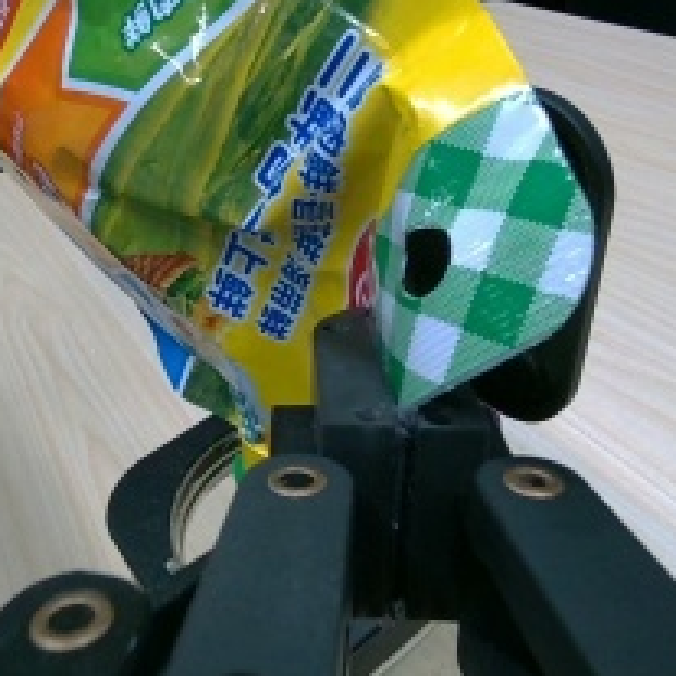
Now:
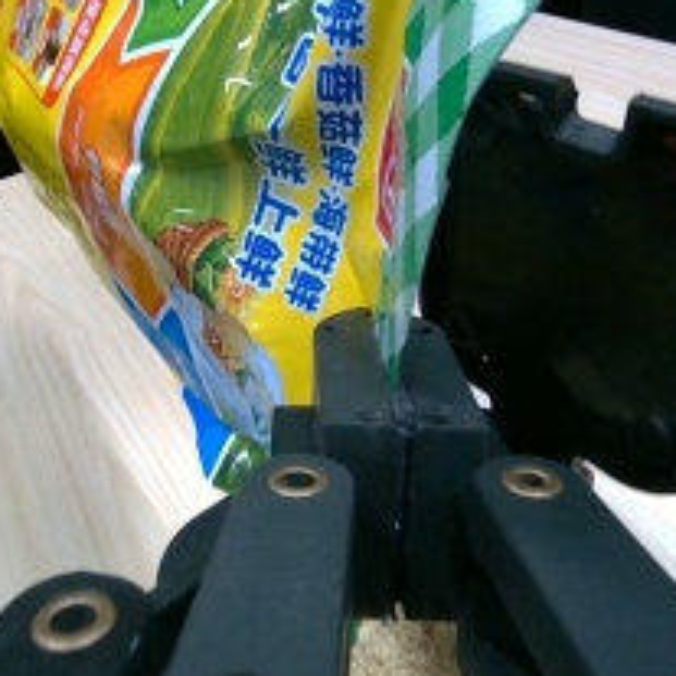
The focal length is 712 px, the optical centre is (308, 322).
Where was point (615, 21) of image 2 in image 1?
[599, 7]
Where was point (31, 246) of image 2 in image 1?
[17, 239]
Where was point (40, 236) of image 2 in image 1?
[26, 230]
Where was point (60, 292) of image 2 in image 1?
[44, 281]
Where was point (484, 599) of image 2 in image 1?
on the gripper
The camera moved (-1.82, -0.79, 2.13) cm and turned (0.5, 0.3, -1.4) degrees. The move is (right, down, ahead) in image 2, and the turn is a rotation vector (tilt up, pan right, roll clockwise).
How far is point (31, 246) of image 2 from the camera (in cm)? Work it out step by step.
In image 1: (17, 239)
Lens distortion: small
Corrected for the turn = (17, 239) rotated by (-0.5, -0.3, 1.4) degrees = (15, 238)
Shift in x = 15 - 31 = -16 px
Pixels from centre = 15 - 308 = -293 px
Depth = (focal length * move right - pixels from centre * move ahead) / shift = (712 * (-1.82) - (-293) * 2.13) / (-16) = (-1295.84 - (-624.09)) / (-16) = -671.75 / (-16) = 42.0 cm
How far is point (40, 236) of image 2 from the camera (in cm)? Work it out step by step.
In image 1: (26, 230)
Lens distortion: small
Corrected for the turn = (26, 230) rotated by (-0.5, -0.3, 1.4) degrees = (24, 229)
Shift in x = 24 - 40 = -16 px
Pixels from centre = 24 - 308 = -284 px
Depth = (focal length * move right - pixels from centre * move ahead) / shift = (712 * (-1.82) - (-284) * 2.13) / (-16) = (-1295.84 - (-604.92)) / (-16) = -690.92 / (-16) = 43.2 cm
